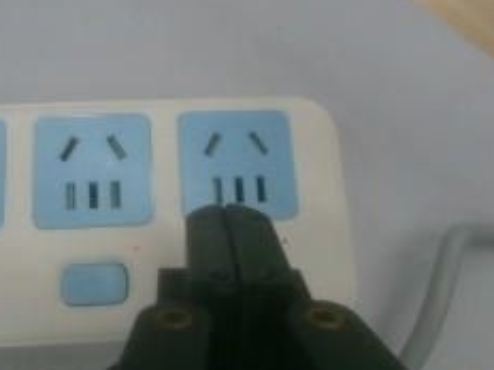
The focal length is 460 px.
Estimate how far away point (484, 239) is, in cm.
16.1
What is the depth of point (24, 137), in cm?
13.5
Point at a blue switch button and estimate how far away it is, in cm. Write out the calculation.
Pixel: (94, 281)
Endpoints: (62, 284), (126, 284)
Apparent size = 126 − 62 = 64 px
Physical size ≈ 1.7 cm
Distance = focal length × physical size ÷ apparent size = 460 × 1.7 ÷ 64 = 12.2 cm
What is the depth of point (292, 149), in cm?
14.0
